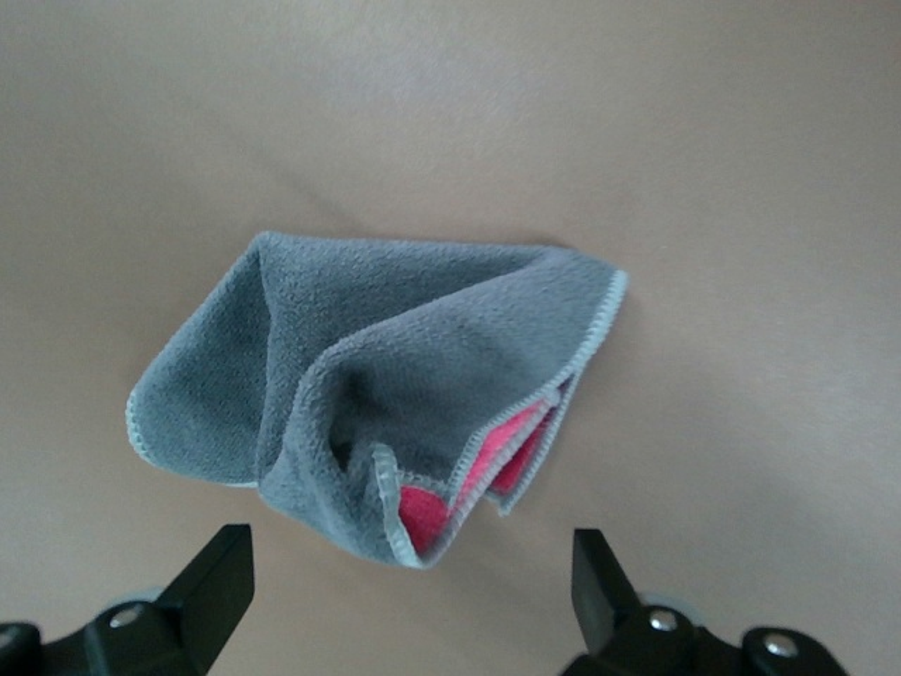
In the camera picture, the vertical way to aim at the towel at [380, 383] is up.
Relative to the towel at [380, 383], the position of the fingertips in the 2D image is lower.
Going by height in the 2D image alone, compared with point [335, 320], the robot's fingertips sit lower.
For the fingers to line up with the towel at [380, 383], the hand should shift 1.2 cm left.
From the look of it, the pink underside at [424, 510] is 20.1 cm from the camera.
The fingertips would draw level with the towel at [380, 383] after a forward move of 1.3 cm.
